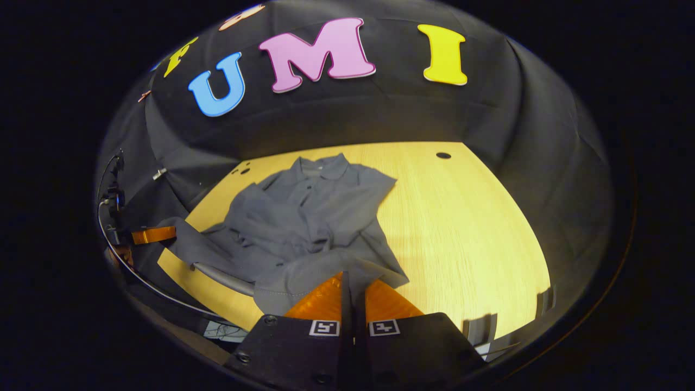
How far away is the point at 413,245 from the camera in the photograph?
0.29 m

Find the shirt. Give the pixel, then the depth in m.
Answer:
(310, 211), 0.379 m

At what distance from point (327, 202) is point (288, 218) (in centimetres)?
9.3

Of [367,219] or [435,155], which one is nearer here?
[367,219]

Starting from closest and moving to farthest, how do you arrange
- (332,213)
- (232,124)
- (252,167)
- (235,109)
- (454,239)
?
(454,239), (332,213), (235,109), (232,124), (252,167)

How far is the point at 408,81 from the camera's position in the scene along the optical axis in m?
0.41

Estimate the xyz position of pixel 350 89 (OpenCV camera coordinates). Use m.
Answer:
(0.007, -0.416, 0.469)

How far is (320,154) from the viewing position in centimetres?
68.3

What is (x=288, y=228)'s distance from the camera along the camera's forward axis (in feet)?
1.04

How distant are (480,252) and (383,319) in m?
0.28

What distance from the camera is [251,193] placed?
44.9cm

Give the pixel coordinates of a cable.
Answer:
(157, 291)

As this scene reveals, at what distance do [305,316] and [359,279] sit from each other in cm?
6.2

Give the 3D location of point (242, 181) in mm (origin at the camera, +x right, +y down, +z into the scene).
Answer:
(-449, -91, 638)

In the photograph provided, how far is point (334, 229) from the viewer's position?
1.035 feet

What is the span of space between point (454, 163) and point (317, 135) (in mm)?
528

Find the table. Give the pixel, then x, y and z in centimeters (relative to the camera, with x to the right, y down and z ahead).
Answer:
(467, 228), at (24.0, 6.6, 29.0)

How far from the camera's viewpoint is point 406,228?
32.7 centimetres

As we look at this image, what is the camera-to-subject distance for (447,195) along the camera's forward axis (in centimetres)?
38.0
